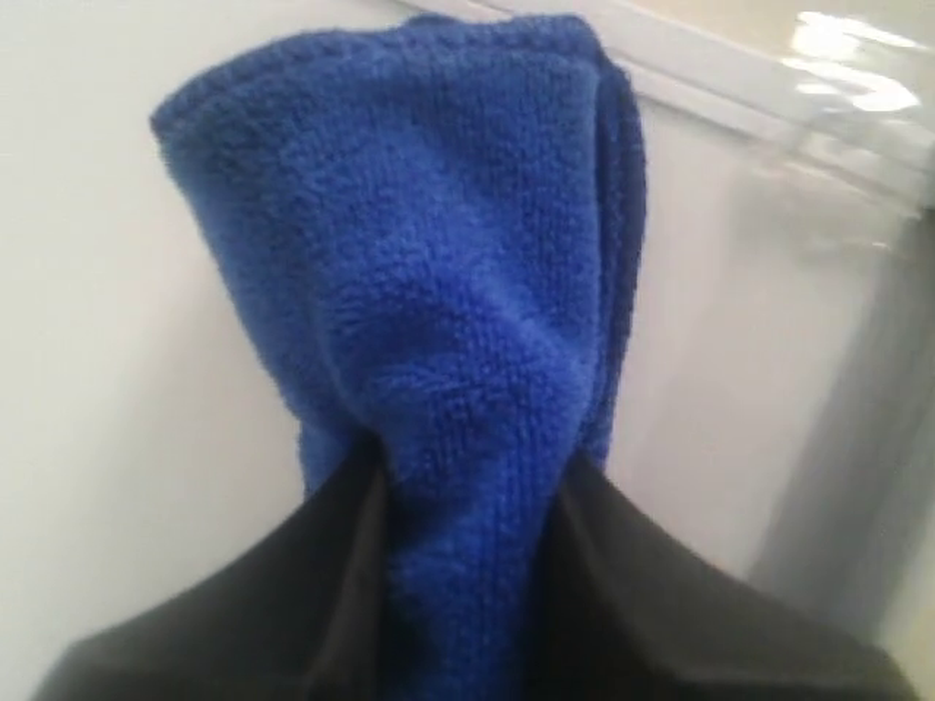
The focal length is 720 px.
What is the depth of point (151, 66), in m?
0.144
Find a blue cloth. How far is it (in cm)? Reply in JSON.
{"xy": [439, 307], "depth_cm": 9.4}
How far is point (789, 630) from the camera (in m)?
0.063
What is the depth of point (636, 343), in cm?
13.5
